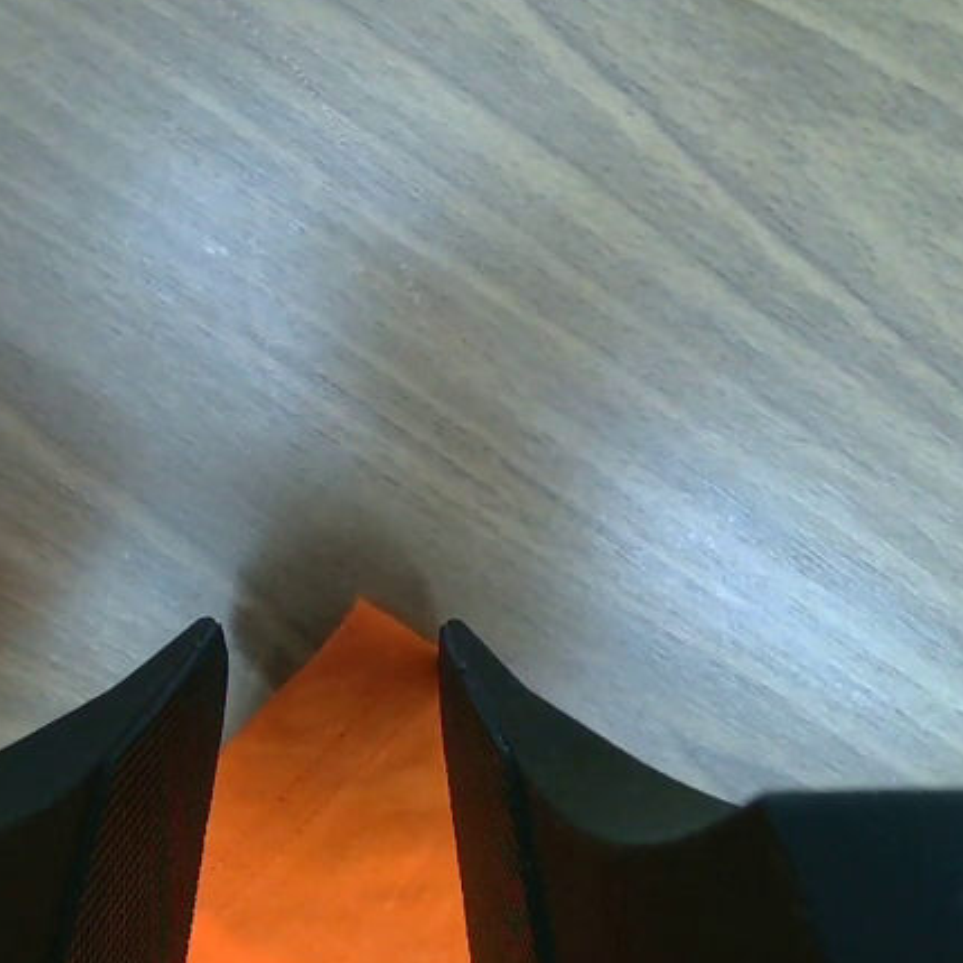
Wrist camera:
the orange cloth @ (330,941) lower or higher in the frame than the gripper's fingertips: lower
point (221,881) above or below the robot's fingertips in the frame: below
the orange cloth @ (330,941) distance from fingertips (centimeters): 6.7
